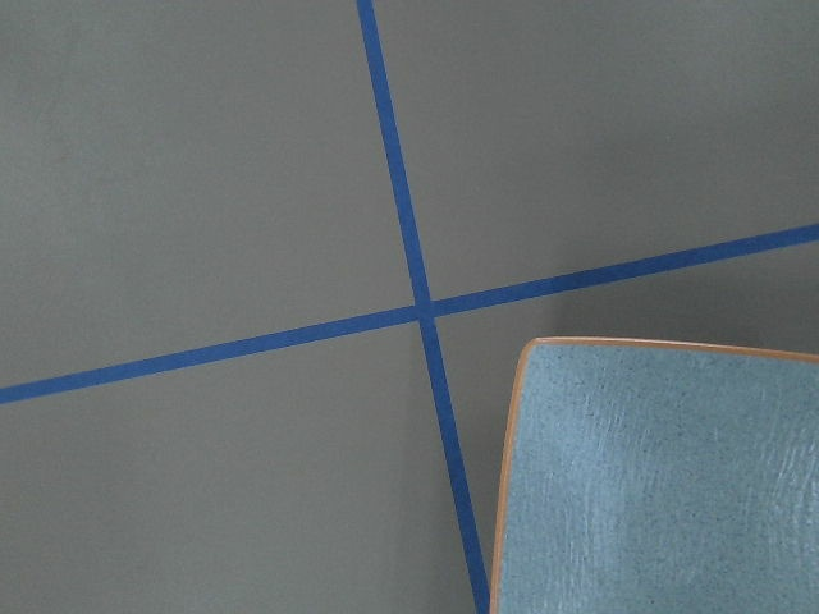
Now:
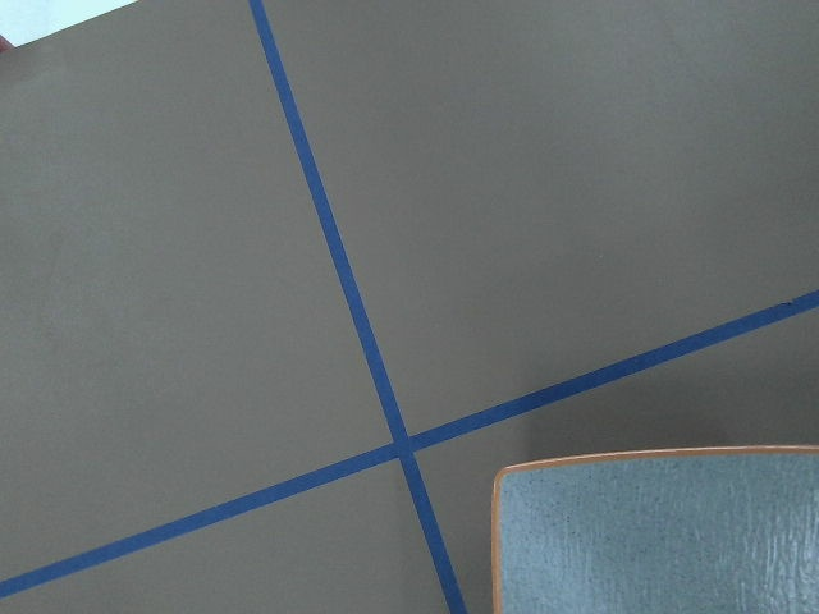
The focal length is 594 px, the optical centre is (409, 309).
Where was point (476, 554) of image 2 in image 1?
[483, 425]
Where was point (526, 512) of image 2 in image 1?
[549, 387]
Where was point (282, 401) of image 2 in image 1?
[303, 245]
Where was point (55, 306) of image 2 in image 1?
[67, 110]
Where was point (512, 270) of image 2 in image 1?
[569, 140]
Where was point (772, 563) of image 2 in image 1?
[785, 473]
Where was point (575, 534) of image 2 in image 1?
[593, 416]
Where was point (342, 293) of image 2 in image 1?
[380, 139]
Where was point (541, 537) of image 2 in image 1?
[559, 414]
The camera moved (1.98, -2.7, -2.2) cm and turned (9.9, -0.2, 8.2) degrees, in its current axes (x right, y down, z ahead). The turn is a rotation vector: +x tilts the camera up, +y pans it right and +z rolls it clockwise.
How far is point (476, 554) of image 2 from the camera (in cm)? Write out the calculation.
In image 1: (483, 425)
Lens distortion: small
Corrected for the turn = (483, 425) rotated by (-9.9, 0.2, -8.2) degrees = (513, 523)
Shift in x = 513 − 476 = 37 px
Pixels from centre = 513 − 409 = 104 px
Depth = (focal length × move right − pixels from centre × move ahead) / shift = (594 × 1.98 − 104 × (-2.2)) / 37 = (1176.12 − (-228.8)) / 37 = 1404.92 / 37 = 38.0 cm
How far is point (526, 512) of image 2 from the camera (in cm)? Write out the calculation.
In image 1: (549, 387)
Lens distortion: small
Corrected for the turn = (549, 387) rotated by (-9.9, 0.2, -8.2) degrees = (574, 473)
Shift in x = 574 − 526 = 48 px
Pixels from centre = 574 − 409 = 165 px
Depth = (focal length × move right − pixels from centre × move ahead) / shift = (594 × 1.98 − 165 × (-2.2)) / 48 = (1176.12 − (-363)) / 48 = 1539.12 / 48 = 32.1 cm
